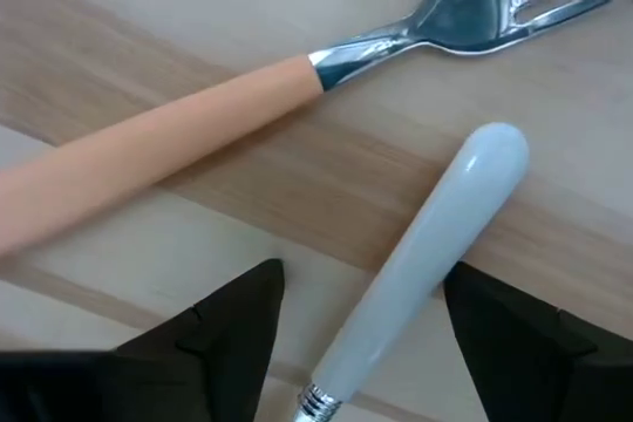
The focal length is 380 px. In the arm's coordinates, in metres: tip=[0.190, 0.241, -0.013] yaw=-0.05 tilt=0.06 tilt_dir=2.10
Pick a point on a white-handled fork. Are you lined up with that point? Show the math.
White-handled fork: at (417, 251)
Where the gripper would land: (364, 277)
Offset right in the picture ≈ 0.012 m
Offset up in the picture ≈ 0.015 m
Picture right, in the arm's axes = (cos(yaw), sin(yaw)) = (cos(-0.05), sin(-0.05)) = (0.999, -0.050)
Picture up, in the arm's axes = (-sin(yaw), cos(yaw)) = (0.050, 0.999)
Move = offset right * picture right + offset up * picture up = 0.012 * (0.999, -0.050) + 0.015 * (0.050, 0.999) = (0.013, 0.014) m
New position = tip + move = (0.190, 0.241) + (0.013, 0.014) = (0.203, 0.255) m
Length of the move = sqrt(0.013^2 + 0.014^2) = 0.019 m
Lined up (within 0.02 m)? 0.019 < 0.02, so yes
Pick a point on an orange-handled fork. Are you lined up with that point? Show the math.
Orange-handled fork: at (184, 111)
Where the gripper would land: (364, 277)
Offset right in the picture ≈ -0.043 m
Offset up in the picture ≈ 0.047 m
Picture right, in the arm's axes = (cos(yaw), sin(yaw)) = (cos(-0.05), sin(-0.05)) = (0.999, -0.050)
Picture up, in the arm's axes = (-sin(yaw), cos(yaw)) = (0.050, 0.999)
Move = offset right * picture right + offset up * picture up = -0.043 * (0.999, -0.050) + 0.047 * (0.050, 0.999) = (-0.041, 0.049) m
New position = tip + move = (0.190, 0.241) + (-0.041, 0.049) = (0.149, 0.290) m
Length of the move = sqrt((-0.041)^2 + 0.049^2) = 0.064 m
Lined up (within 0.02 m)? 0.064 >= 0.02, so no
